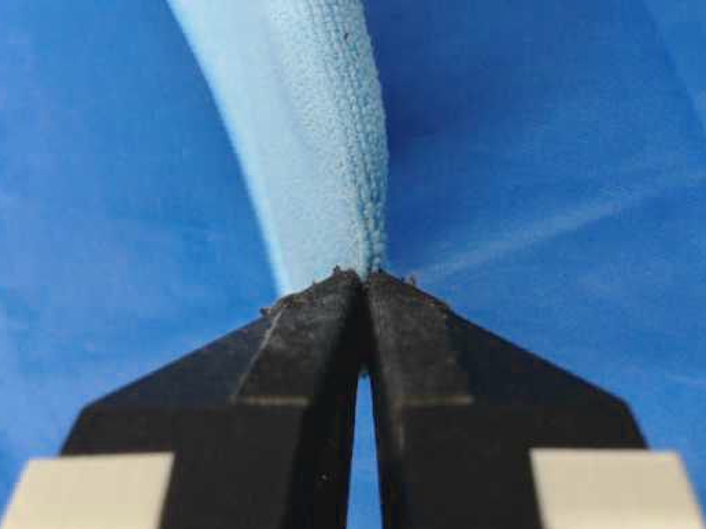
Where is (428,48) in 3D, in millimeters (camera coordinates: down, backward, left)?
(-80, -328, -28)

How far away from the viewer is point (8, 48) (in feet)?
1.079

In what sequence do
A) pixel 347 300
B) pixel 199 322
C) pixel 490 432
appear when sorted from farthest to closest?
pixel 199 322
pixel 347 300
pixel 490 432

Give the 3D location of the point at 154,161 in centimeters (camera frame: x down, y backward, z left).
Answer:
(-3.7, -31.9, 7.1)

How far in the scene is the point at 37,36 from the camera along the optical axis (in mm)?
329

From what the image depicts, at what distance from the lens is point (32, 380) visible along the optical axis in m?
0.308

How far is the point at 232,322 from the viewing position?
310mm

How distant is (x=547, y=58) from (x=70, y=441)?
281 millimetres

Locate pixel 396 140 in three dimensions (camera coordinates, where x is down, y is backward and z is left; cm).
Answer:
(-4.5, -32.3, -1.6)

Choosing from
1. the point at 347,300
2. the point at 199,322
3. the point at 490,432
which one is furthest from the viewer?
the point at 199,322

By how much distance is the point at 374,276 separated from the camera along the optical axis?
14.8 centimetres

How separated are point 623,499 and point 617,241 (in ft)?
0.831

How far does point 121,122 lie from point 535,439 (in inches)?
10.59

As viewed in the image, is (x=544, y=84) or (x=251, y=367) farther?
(x=544, y=84)

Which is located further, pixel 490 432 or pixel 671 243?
pixel 671 243

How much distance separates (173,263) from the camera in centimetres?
31.3

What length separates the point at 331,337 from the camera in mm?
113

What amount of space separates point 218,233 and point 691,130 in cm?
17.6

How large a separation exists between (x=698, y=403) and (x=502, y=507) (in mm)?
260

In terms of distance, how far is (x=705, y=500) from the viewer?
0.308m

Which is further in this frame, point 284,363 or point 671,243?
point 671,243

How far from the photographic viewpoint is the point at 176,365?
3.90 inches

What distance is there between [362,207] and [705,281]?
0.198 metres
